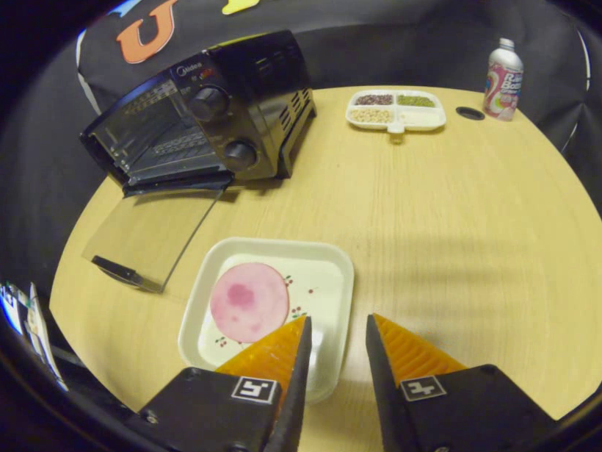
Looking at this photo, what's the depth of pixel [522, 324]? Round it. Spell it out.
Answer: eleven centimetres
Pixel [233, 253] is how far from pixel [243, 172]? Round it. Spell it out.
Answer: ten centimetres
Any idea how far pixel [359, 140] is from pixel [142, 230]? Round it. Spell it out.
Answer: thirty-seven centimetres
